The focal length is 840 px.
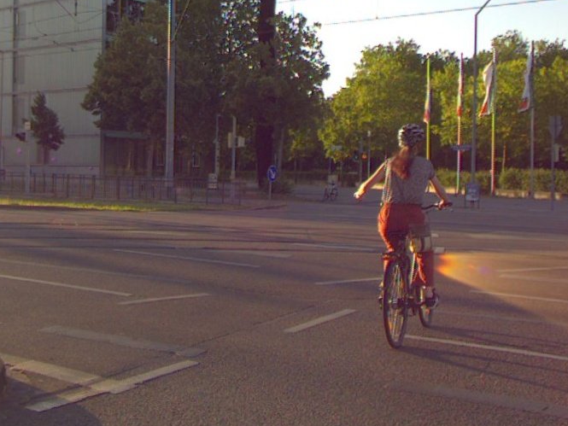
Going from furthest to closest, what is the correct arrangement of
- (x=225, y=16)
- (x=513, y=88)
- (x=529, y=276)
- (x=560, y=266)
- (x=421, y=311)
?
(x=513, y=88), (x=225, y=16), (x=560, y=266), (x=529, y=276), (x=421, y=311)

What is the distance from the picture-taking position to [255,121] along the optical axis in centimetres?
5887

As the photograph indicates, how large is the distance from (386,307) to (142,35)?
4735 cm

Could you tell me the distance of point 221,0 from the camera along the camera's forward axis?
2484 inches

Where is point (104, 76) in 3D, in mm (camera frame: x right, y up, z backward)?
(-11199, 8164, -51085)

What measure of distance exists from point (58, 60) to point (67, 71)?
1505 mm

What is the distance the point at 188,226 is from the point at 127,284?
5.94 metres

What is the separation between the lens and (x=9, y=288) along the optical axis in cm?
787

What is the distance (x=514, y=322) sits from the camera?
745cm

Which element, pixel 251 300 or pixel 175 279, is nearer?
pixel 251 300

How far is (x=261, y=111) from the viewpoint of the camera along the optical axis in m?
58.8

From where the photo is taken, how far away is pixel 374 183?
7078 mm

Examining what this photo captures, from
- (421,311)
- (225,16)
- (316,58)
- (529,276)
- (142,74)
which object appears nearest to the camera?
(421,311)

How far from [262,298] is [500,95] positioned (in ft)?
225

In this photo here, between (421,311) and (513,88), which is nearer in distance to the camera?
(421,311)

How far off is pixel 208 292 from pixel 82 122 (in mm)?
58930

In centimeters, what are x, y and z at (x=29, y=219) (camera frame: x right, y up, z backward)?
(-460, -14, -1474)

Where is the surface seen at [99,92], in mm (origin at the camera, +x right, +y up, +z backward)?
(-11909, 7457, -52865)

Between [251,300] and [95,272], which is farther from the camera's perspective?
[95,272]

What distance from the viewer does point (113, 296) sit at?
7705mm

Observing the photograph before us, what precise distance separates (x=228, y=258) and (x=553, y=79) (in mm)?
75394

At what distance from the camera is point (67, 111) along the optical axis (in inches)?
2585

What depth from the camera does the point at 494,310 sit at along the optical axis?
7901 mm
